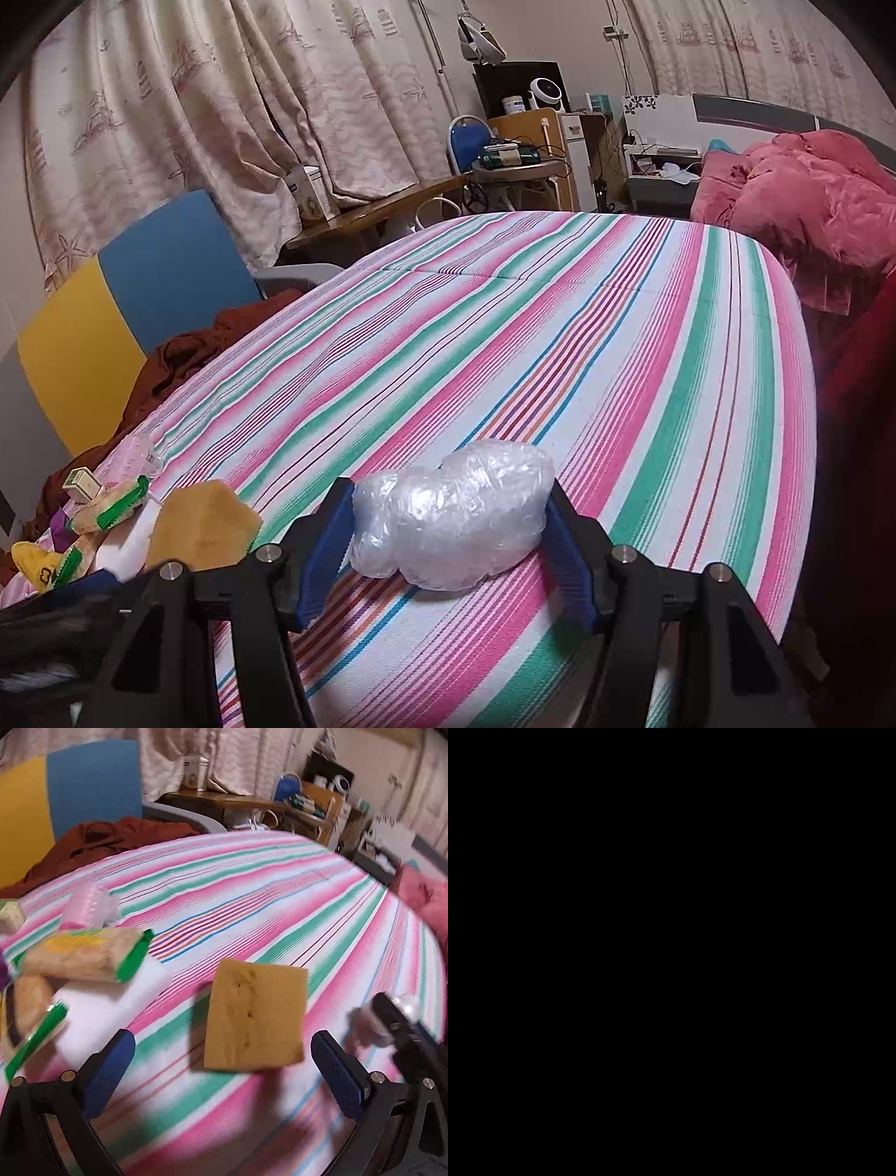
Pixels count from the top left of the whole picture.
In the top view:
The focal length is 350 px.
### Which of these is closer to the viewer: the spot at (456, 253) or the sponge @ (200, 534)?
The sponge @ (200, 534)

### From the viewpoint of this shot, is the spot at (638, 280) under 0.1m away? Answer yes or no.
No

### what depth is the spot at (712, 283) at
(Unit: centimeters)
20.6cm

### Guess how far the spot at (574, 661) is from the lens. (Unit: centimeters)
7.0cm

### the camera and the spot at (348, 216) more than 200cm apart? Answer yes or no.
No

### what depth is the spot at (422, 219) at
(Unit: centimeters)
101.4cm

